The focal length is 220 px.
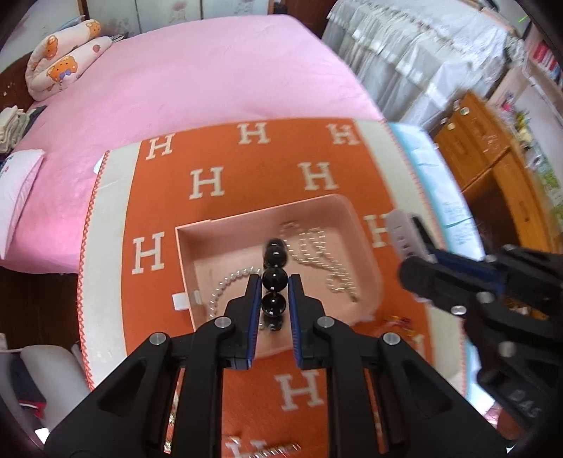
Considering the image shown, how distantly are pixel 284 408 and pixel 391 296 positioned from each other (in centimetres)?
18.4

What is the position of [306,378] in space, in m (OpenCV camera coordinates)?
(0.032, 0.167, 0.186)

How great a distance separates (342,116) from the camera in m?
0.557

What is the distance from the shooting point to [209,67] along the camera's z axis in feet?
2.122

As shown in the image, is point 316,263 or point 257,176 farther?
point 257,176

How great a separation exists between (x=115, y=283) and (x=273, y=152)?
0.281 meters

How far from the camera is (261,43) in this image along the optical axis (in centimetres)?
79.0

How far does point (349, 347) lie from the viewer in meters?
0.061

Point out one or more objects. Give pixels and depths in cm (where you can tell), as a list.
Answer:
- orange H-pattern cloth (211, 148): 30.1 cm
- pink open box (341, 241): 25.2 cm
- watch (401, 233)
- wooden desk (493, 162)
- black bead bracelet (274, 277)

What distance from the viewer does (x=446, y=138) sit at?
81.3 centimetres

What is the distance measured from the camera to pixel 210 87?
580 mm

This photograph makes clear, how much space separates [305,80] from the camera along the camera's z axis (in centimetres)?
62.9

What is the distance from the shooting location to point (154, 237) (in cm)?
23.7

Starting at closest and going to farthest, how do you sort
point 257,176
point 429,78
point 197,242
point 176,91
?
1. point 197,242
2. point 257,176
3. point 176,91
4. point 429,78

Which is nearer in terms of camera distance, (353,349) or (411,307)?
(353,349)

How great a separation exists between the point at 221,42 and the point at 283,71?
1.612ft

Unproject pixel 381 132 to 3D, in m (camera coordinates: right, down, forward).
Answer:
(0.202, -0.170, 0.355)

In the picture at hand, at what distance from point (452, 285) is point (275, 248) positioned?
10.3cm
